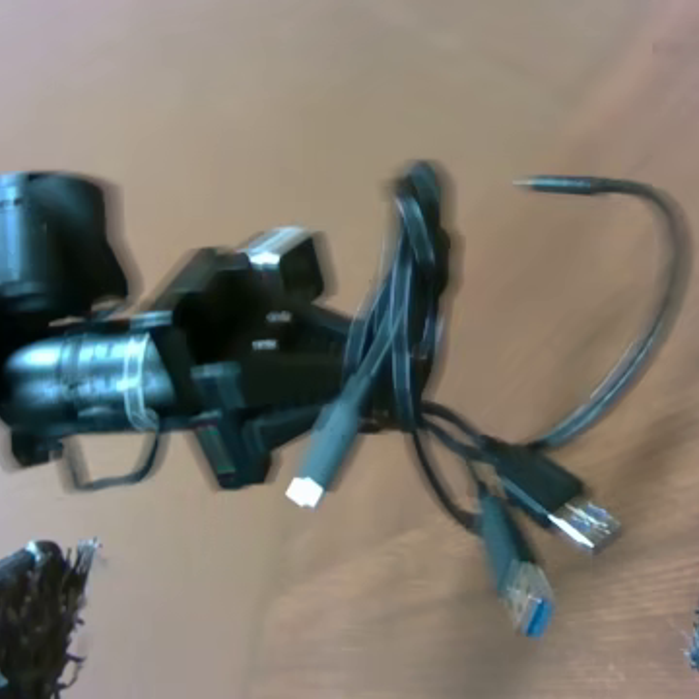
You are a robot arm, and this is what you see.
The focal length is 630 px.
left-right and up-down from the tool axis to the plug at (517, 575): 27 mm right, 38 mm down
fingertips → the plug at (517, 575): 61 mm
